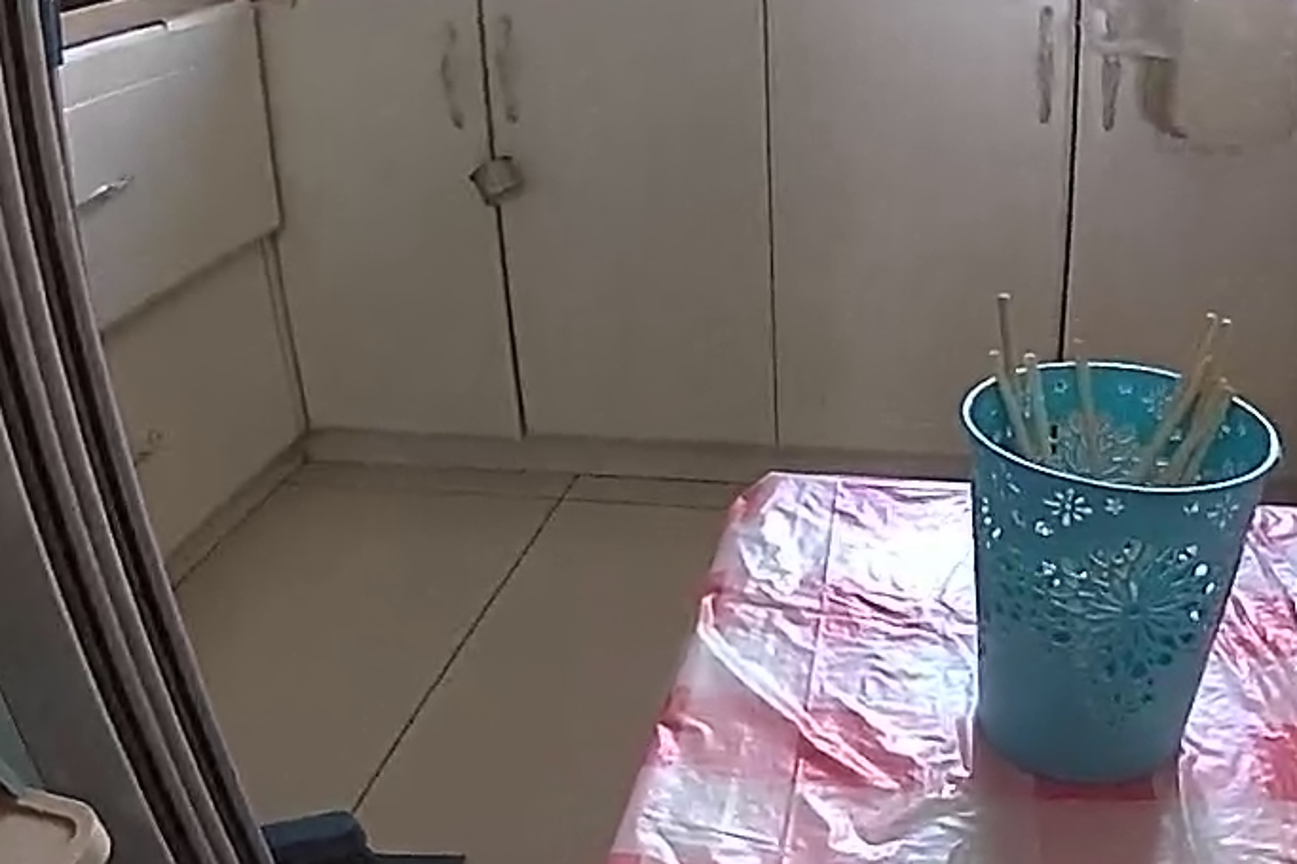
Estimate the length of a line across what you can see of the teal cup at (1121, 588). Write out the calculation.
Physical size ≈ 19.8 cm
Opposite edges: (1119, 362), (1123, 786)
Size in pixels = √((1123 - 1119)² + (786 - 362)²) = 424 px
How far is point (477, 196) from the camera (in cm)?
147.2
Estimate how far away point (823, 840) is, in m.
0.491
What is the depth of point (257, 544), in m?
1.548
